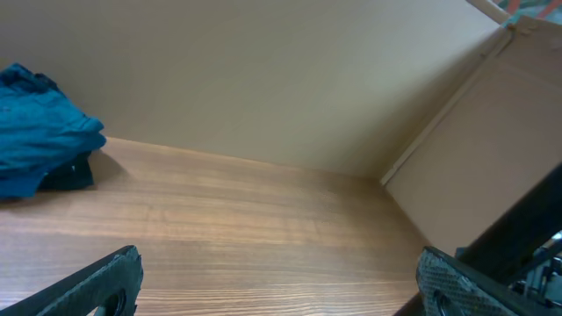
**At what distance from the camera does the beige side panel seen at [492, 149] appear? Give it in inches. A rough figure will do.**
~36 in

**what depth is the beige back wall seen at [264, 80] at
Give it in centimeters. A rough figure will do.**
~87 cm

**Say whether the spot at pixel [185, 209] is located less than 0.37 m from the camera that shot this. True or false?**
False

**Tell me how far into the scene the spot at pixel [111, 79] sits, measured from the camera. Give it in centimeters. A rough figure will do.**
~77 cm

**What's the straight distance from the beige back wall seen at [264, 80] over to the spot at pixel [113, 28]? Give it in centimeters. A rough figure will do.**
~41 cm

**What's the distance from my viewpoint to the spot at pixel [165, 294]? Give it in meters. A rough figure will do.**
~0.55 m

